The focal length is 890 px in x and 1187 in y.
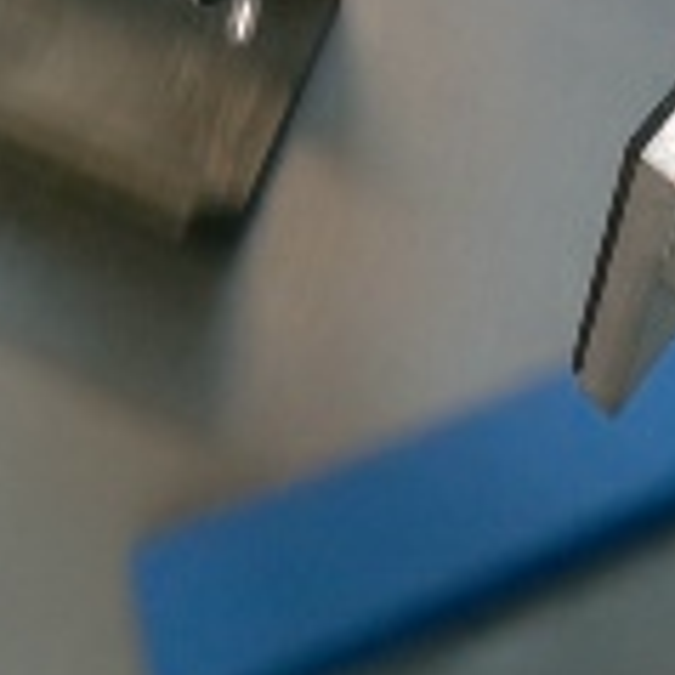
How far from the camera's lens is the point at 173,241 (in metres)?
0.26

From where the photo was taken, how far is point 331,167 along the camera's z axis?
271mm

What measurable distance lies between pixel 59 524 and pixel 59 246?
6.5cm

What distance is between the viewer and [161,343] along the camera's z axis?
0.809 feet

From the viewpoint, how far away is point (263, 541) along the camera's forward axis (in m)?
0.20

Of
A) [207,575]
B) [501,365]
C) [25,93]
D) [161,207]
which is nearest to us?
[207,575]

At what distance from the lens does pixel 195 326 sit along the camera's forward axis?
0.25 metres

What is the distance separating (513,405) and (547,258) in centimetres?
5.4

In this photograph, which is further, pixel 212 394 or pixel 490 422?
pixel 212 394

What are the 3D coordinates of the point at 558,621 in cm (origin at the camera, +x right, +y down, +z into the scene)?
(5.4, 5.2, 21.7)

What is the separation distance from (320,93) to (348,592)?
13.2 cm

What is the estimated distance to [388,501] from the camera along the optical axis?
207mm

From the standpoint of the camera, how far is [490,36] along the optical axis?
0.29 m

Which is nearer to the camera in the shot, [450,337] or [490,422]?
[490,422]

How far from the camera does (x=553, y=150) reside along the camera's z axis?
27.3 cm

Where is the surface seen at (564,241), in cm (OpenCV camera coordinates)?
(6.7, -2.2, 26.0)

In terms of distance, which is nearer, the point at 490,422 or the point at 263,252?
the point at 490,422

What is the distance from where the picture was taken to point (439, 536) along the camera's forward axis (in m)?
0.20

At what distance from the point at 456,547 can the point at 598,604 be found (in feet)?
0.14

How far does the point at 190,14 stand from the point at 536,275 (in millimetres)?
127

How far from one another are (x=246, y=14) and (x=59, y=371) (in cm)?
10.2

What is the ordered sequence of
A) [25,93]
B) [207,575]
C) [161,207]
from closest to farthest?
[207,575], [161,207], [25,93]

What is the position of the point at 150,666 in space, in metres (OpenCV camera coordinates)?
(-0.040, 0.053, 0.192)
